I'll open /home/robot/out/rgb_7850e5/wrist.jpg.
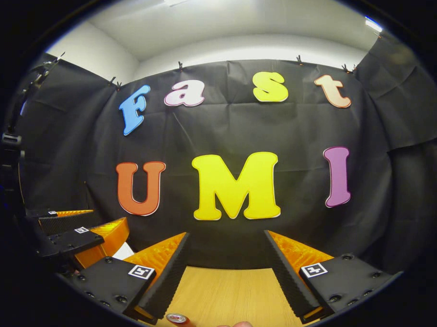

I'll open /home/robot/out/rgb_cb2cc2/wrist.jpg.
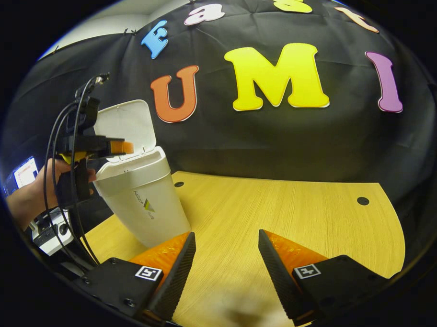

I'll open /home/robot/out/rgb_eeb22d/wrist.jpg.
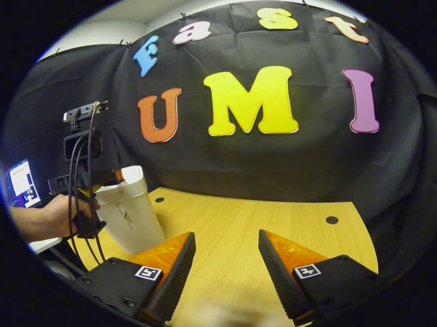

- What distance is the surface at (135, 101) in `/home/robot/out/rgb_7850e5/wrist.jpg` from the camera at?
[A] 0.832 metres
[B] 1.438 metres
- A
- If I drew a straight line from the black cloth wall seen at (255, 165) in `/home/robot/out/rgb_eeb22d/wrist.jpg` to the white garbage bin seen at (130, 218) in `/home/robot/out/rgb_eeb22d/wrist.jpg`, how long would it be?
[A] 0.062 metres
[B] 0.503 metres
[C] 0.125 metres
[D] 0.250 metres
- B
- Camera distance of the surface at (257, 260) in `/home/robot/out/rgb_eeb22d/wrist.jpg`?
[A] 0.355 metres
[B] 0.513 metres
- A
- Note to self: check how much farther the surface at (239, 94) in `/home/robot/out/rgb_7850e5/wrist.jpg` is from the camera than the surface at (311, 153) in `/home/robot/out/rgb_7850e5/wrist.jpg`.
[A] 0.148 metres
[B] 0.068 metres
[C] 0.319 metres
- A
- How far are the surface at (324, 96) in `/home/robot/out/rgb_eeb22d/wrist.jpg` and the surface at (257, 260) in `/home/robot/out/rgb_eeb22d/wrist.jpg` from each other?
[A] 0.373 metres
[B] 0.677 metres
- B
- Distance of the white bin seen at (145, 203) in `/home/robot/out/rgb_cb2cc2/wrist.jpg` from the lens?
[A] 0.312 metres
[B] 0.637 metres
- A
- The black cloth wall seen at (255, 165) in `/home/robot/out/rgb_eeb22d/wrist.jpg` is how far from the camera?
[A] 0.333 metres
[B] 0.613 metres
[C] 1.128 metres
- B
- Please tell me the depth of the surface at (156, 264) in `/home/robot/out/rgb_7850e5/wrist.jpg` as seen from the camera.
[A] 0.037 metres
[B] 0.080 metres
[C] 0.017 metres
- B
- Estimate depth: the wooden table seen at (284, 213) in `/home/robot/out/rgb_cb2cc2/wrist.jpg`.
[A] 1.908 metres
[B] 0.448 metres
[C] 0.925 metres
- B
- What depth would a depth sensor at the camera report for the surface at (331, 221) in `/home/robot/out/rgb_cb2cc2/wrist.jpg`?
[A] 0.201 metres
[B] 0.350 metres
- B
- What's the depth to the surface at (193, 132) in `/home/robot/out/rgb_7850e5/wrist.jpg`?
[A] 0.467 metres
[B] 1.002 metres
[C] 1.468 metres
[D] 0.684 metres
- D
